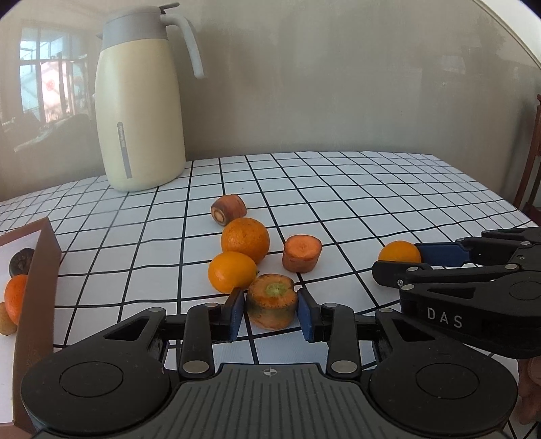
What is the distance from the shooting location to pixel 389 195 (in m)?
0.327

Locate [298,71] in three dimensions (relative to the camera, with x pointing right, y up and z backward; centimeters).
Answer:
(5.4, 30.5, -40.4)

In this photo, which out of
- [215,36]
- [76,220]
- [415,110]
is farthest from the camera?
[415,110]

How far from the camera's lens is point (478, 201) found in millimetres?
328

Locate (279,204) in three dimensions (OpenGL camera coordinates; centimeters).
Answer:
(1.1, 3.4, -29.4)

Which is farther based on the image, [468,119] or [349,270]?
[468,119]

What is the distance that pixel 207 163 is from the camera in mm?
413

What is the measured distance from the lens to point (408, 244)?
0.597 ft

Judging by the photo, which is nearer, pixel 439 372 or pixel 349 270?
pixel 439 372

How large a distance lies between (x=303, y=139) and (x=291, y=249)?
359 millimetres

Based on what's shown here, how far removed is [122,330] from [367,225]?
24.9cm

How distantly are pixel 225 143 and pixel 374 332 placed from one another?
0.441 m

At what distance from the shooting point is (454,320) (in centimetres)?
8.0

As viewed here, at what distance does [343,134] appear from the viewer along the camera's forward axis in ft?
1.613

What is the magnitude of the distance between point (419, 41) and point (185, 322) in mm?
684

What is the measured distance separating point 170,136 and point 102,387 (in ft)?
1.119

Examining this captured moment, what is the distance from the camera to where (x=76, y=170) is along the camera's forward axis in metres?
0.400

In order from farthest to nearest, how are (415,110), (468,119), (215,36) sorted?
(468,119), (415,110), (215,36)

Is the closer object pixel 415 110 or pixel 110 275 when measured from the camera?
pixel 110 275

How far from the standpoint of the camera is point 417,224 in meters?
0.266

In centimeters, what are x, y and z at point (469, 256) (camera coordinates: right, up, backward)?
(14.4, -1.6, -14.0)

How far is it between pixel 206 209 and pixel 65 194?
28.6 cm

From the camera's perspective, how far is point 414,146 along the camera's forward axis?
0.540m
